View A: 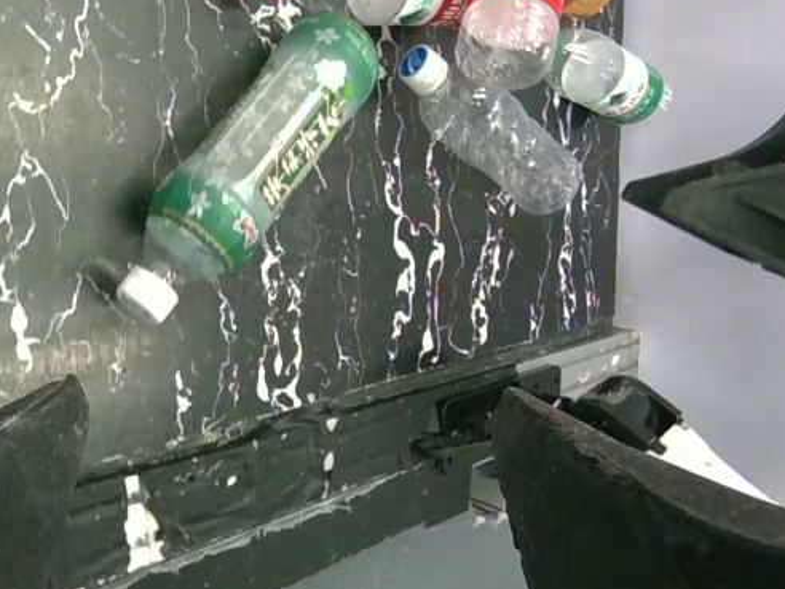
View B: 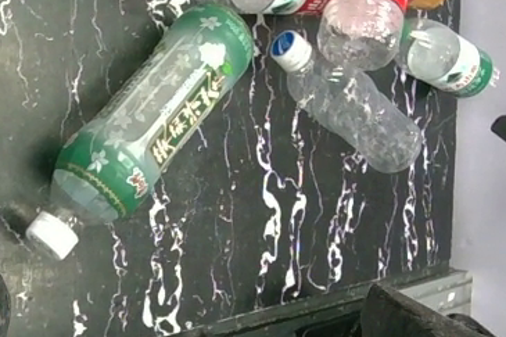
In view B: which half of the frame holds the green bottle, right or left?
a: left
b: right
a
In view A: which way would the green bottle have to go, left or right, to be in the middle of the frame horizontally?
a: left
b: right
b
